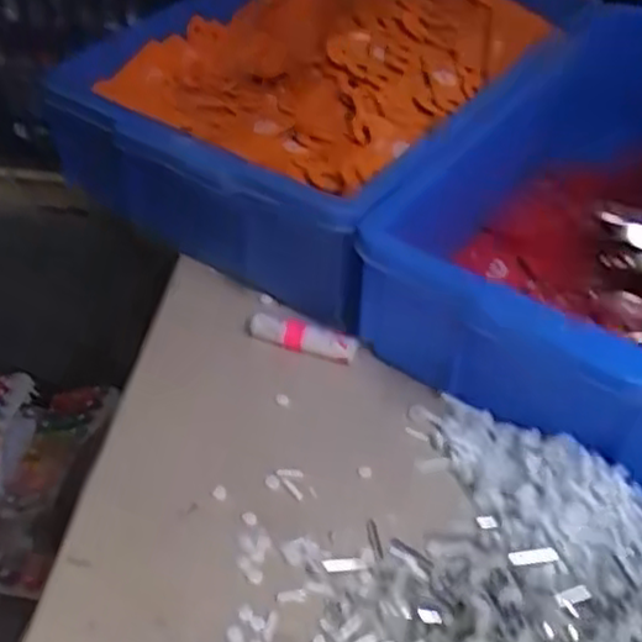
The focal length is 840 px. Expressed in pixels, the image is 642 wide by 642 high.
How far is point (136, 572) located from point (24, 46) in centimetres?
84.0

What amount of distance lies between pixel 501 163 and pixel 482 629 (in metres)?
0.35

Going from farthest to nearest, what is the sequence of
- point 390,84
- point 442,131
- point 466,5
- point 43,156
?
point 43,156
point 466,5
point 390,84
point 442,131

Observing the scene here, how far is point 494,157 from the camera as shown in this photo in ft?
1.91

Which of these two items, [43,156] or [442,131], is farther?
[43,156]

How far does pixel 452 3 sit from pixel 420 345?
0.38m

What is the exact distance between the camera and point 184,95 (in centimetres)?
64.5

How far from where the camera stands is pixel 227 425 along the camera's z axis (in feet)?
1.56

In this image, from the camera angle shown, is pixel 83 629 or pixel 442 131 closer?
pixel 83 629

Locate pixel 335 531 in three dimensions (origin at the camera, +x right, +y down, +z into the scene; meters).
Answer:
(0.007, 0.107, 0.423)

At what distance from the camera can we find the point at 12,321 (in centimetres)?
122.3

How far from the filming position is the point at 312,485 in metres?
0.45

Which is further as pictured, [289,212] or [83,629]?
[289,212]

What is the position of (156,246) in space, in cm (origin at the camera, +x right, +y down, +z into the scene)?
(-21.8, -9.8, 112.0)

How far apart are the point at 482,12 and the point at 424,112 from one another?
0.625 feet

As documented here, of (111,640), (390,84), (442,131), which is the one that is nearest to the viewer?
(111,640)

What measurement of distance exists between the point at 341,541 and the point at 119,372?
851mm

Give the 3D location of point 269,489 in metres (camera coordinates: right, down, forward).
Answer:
(-0.027, 0.090, 0.445)

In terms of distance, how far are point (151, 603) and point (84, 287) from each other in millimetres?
856

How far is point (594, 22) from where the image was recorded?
722mm

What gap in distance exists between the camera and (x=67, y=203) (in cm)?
115.2

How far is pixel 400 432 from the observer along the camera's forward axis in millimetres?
482

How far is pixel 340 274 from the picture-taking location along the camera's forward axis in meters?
0.49
